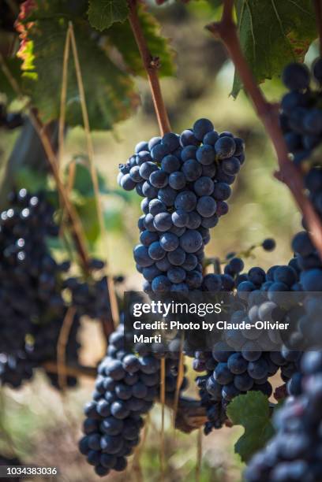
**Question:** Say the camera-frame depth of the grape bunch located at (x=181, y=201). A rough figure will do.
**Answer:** 64 cm

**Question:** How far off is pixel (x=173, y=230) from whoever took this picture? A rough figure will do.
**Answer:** 65 cm

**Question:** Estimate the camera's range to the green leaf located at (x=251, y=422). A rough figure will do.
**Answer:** 61 cm

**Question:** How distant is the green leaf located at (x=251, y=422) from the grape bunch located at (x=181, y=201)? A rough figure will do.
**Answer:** 18 cm

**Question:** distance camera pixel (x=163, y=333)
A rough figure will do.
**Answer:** 70 cm

